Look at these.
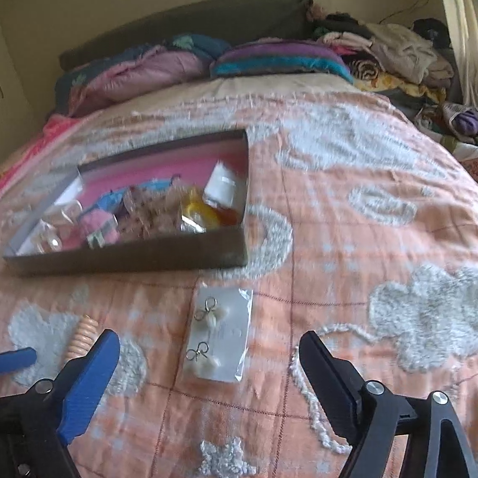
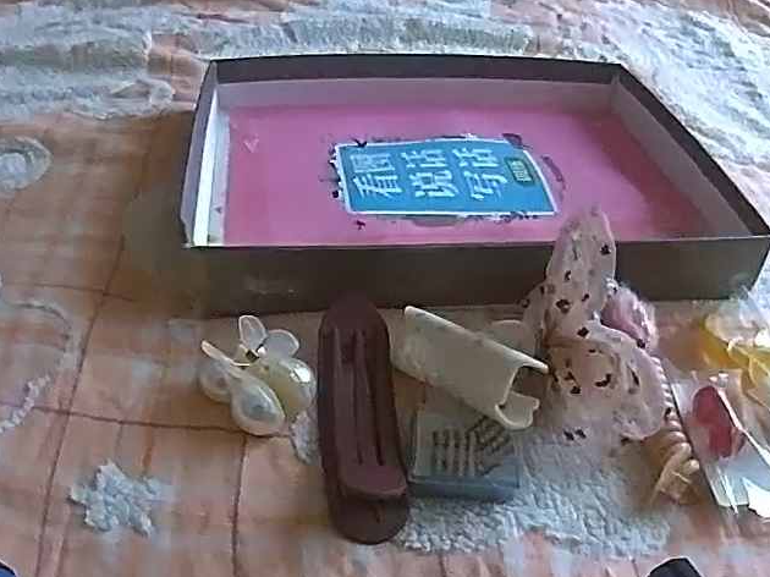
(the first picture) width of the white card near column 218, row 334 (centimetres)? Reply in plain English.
The true width of the white card near column 218, row 334 is 4.0 cm.
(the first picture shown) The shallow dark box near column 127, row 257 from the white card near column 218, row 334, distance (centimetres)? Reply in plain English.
Measured in 3D, the distance from the shallow dark box near column 127, row 257 to the white card near column 218, row 334 is 10.6 cm.
